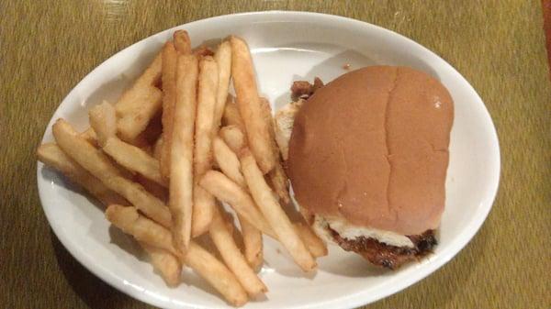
How wide is the sandwich, for grasping purposes (cm)? No need to be exact.
10

Quick question, how long is the french fry at 183,150 (cm)? No need to be exact.
11

